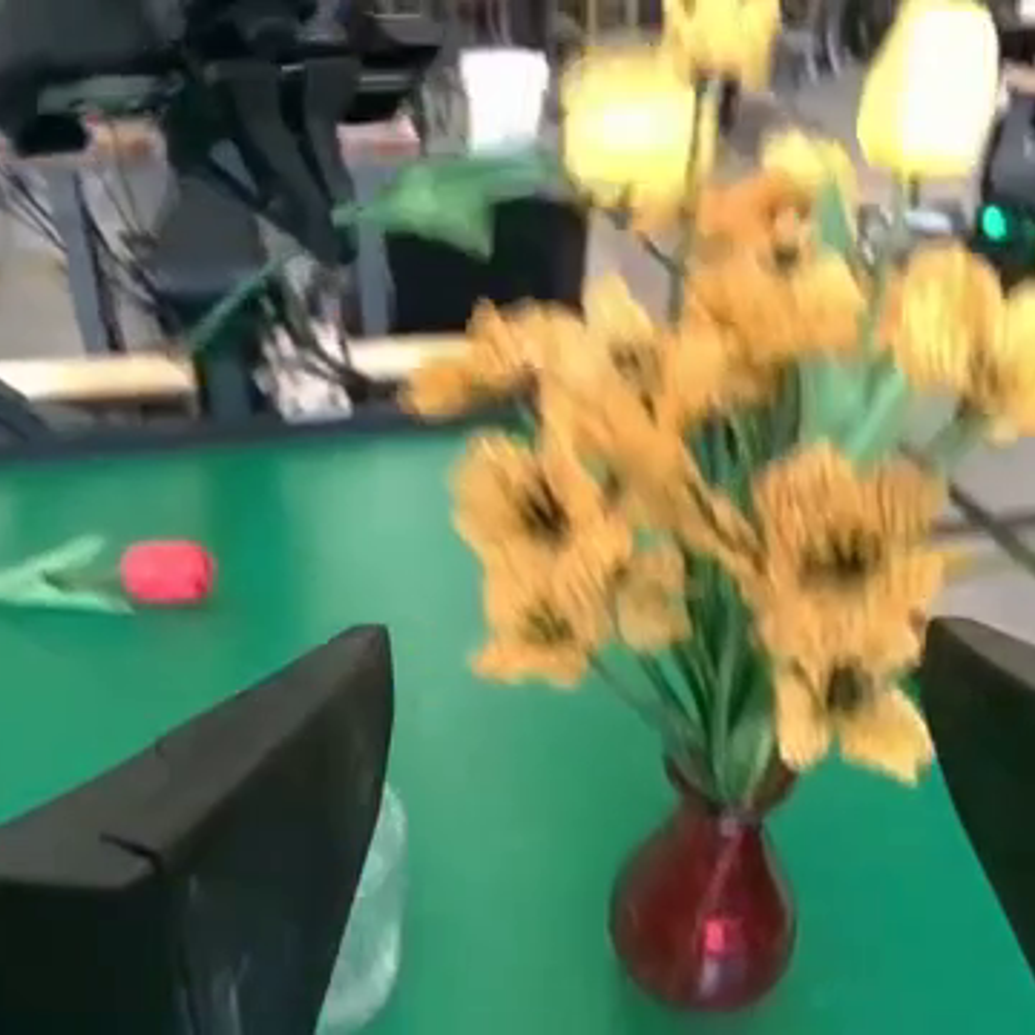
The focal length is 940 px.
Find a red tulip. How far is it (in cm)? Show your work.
Position in the image: (165, 570)
Opposite edges: (122, 573), (214, 573)
Size in the image = 214 − 122 = 92 px
True size ≈ 5.1 cm
Distance from the camera = focal length × true size / size in the image = 940 × 5.1 / 92 = 52.1 cm
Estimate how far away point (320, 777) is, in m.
0.08
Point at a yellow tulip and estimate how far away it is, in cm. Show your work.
Position in the image: (932, 84)
Opposite edges: (863, 89), (999, 89)
Size in the image = 999 − 863 = 136 px
True size ≈ 3.3 cm
Distance from the camera = focal length × true size / size in the image = 940 × 3.3 / 136 = 22.8 cm
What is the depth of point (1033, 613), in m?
2.07
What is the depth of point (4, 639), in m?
0.52
